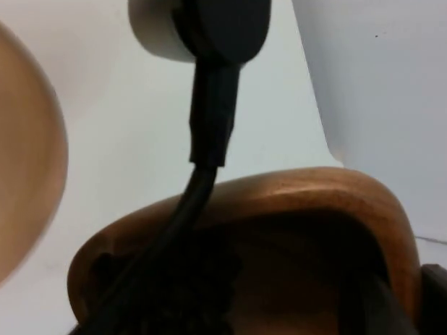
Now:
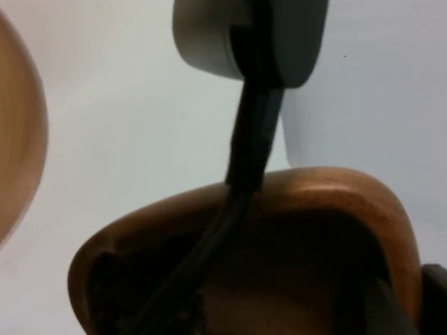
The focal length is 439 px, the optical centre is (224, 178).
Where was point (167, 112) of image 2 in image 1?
hidden
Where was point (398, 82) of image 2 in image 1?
[436, 54]
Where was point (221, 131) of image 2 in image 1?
[255, 123]
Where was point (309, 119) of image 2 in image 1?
[348, 103]
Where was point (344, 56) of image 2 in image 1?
[377, 34]
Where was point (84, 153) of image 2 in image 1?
[120, 156]
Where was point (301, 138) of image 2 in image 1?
[342, 124]
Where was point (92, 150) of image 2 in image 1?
[127, 153]
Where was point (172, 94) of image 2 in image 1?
hidden
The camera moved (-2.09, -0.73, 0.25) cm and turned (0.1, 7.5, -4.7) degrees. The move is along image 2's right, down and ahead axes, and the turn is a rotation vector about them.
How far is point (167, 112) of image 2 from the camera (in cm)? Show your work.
In image 1: hidden, so can't triangulate
Estimated depth ~ 41.1 cm
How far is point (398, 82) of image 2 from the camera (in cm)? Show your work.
In image 1: (436, 54)
Lens distortion: small
Corrected for the turn = (436, 54) rotated by (-0.1, -7.5, 4.7) degrees = (378, 76)
Shift in x = 378 - 398 = -20 px
Pixels from centre = 378 - 224 = 154 px
Depth = (focal length * move right - pixels from centre * move ahead) / shift = (439 * (-2.09) - 154 * 0.25) / (-20) = (-917.51 - 38.5) / (-20) = -956.01 / (-20) = 47.8 cm
